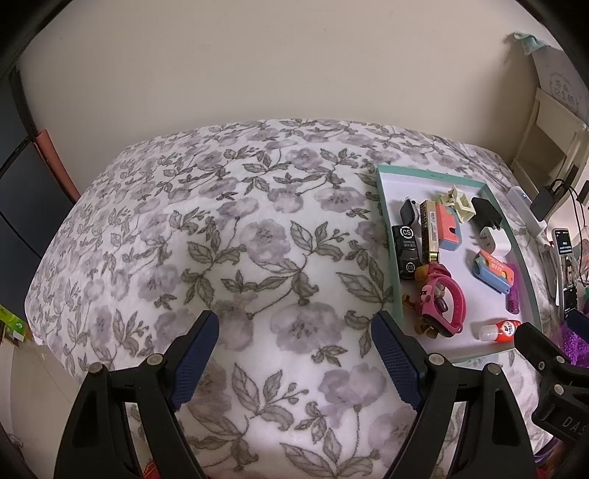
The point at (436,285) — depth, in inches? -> 8.0 inches from the camera.
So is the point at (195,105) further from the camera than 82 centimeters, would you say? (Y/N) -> N
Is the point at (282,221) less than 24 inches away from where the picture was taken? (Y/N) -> Y
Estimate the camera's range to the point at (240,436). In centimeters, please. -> Estimated at 16.6 centimeters.
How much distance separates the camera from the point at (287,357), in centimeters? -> Depth: 21.4 centimeters.
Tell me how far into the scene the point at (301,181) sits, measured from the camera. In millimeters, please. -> Looks like 364 millimeters.
